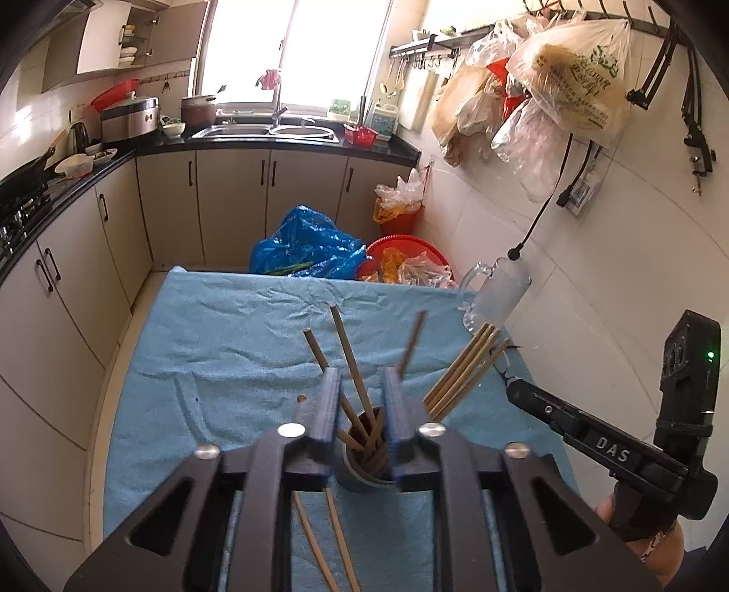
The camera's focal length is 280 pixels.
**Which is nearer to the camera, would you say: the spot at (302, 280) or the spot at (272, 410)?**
It looks like the spot at (272, 410) is nearer.

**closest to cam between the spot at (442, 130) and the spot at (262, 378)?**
I'd say the spot at (262, 378).

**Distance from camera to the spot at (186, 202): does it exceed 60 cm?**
Yes.

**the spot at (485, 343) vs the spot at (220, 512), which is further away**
It would be the spot at (485, 343).

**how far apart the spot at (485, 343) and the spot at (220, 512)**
I get 22.9 cm.

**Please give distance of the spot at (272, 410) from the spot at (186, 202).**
About 129.0 cm, straight-line.

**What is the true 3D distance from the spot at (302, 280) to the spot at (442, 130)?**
roughly 76.2 cm

